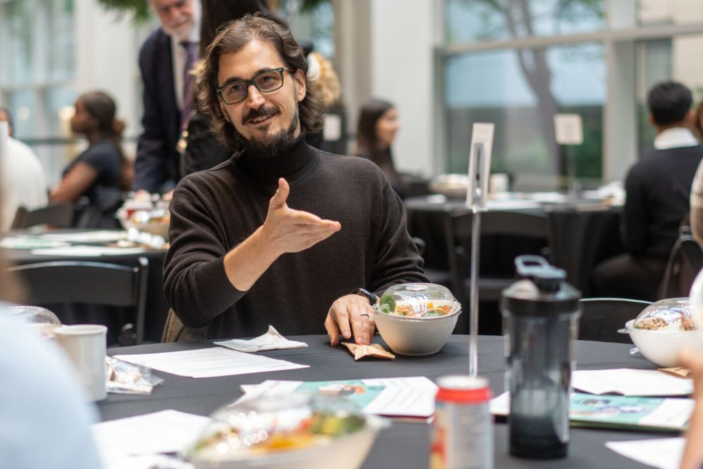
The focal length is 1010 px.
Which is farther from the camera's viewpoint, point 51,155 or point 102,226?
point 51,155

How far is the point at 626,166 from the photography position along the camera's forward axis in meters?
7.16

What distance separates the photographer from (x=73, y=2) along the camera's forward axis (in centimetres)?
1289

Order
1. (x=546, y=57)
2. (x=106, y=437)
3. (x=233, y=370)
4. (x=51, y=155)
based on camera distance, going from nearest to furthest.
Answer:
(x=106, y=437) < (x=233, y=370) < (x=546, y=57) < (x=51, y=155)

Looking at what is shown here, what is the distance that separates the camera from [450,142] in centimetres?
847

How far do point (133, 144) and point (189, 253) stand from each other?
32.4ft

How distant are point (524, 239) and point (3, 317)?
4.63 m

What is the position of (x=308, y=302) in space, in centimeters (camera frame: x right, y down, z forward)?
(-9, 15, 219)

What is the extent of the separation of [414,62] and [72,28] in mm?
6431

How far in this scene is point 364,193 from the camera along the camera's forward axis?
2305mm

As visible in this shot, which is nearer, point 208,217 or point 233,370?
point 233,370

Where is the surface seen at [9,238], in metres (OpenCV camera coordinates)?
(-1.43, 0.01, 4.20)

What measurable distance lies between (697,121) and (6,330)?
522 cm

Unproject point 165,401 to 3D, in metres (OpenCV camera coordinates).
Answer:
(-0.27, 0.24, 1.47)

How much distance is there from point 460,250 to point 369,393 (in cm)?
343

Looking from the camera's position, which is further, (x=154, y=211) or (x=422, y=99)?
(x=422, y=99)

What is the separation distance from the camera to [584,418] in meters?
1.33

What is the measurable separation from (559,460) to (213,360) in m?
0.74

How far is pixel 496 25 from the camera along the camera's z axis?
7969 millimetres

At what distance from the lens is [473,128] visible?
62.1 inches

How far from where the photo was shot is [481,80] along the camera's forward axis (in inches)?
322

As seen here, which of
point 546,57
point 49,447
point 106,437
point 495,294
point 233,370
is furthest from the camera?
point 546,57

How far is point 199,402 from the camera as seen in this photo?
146 centimetres
